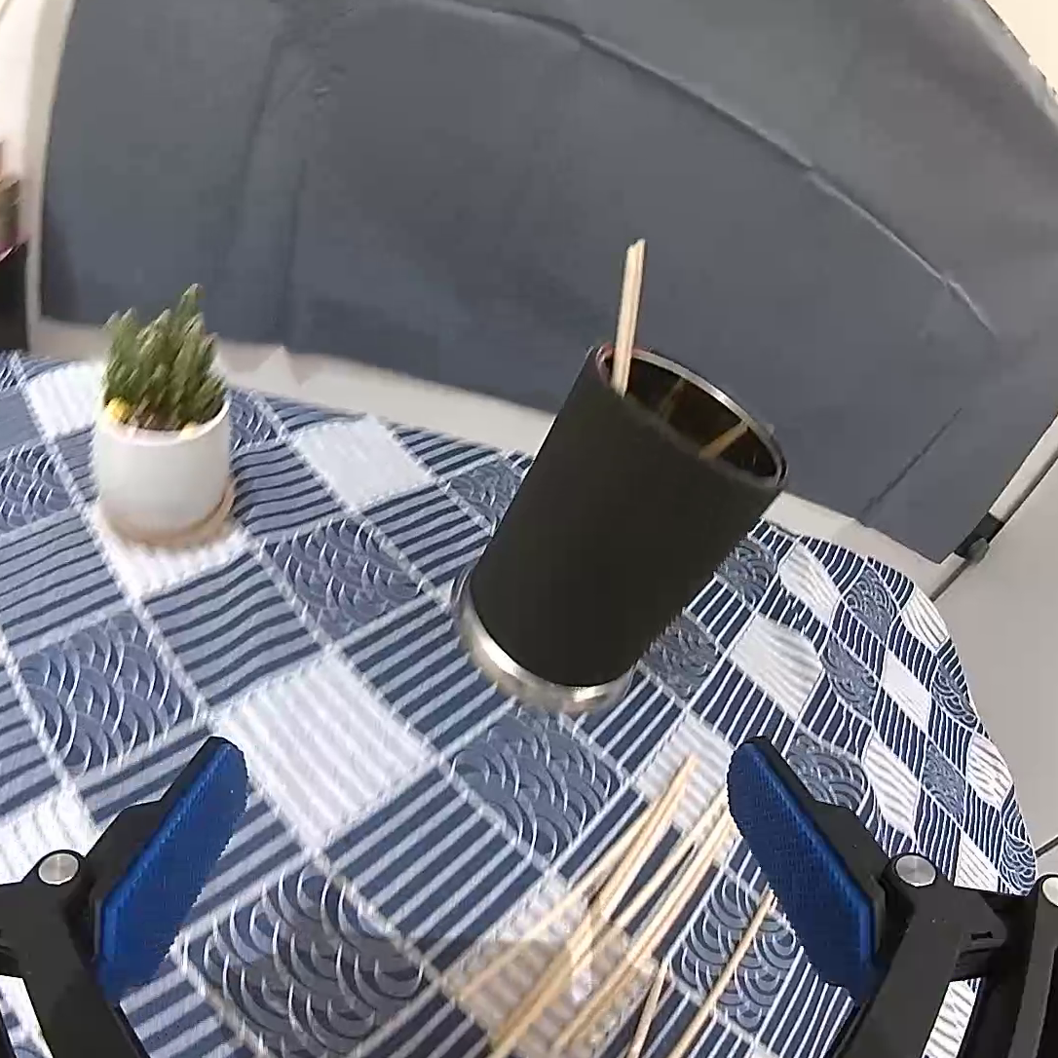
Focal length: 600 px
If the camera pans left, does the white pot @ (x=164, y=487) leave the frame earlier or later than whatever is at the centre right now? Format: JSON
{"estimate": "later"}
Would the horizontal pixel coordinate of the centre be larger than that of the white pot @ (x=164, y=487)? Format: JSON
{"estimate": "yes"}
